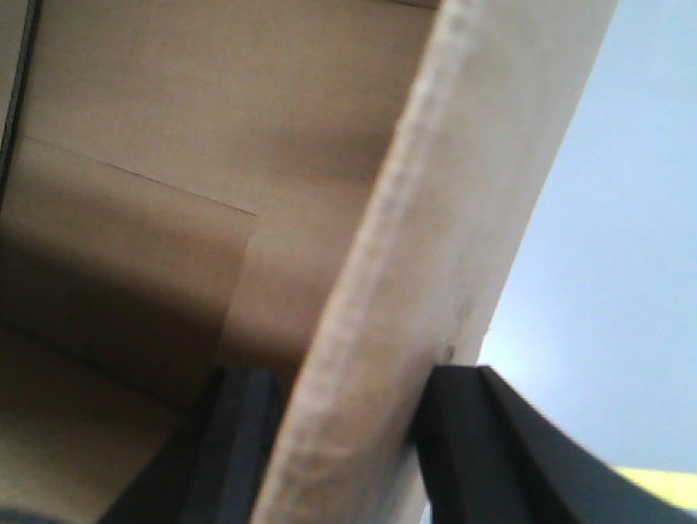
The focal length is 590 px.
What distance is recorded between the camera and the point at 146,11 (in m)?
0.352

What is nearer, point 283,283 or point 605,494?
point 605,494

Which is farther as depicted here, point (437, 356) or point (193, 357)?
point (193, 357)

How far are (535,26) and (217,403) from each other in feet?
0.249

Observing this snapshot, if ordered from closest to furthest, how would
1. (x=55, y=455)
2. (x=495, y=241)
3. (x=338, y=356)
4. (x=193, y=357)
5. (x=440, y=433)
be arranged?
(x=338, y=356)
(x=440, y=433)
(x=495, y=241)
(x=55, y=455)
(x=193, y=357)

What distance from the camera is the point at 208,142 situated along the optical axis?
1.114 feet

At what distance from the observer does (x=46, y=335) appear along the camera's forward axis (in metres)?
0.393

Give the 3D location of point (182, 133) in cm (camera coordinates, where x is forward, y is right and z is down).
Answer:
(34.7, -9.8, -7.6)

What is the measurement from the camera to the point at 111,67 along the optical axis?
0.365m

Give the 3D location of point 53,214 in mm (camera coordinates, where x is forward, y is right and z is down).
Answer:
(386, -192, -31)

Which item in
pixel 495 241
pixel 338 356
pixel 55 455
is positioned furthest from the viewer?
pixel 55 455

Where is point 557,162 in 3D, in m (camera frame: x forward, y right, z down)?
(0.405, 0.142, -0.068)

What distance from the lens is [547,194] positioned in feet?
1.344

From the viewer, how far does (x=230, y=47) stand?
0.332 metres

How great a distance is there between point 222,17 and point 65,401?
0.235m

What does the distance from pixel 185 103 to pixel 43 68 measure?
4.45 inches

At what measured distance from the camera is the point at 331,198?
1.036 feet

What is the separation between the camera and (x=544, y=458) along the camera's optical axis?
3.03 inches

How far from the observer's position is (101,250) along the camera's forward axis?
1.225ft

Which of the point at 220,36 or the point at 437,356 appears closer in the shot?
the point at 437,356

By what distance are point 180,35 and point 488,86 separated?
0.314 meters

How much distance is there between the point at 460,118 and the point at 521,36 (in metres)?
0.023

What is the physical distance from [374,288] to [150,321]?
1.060ft
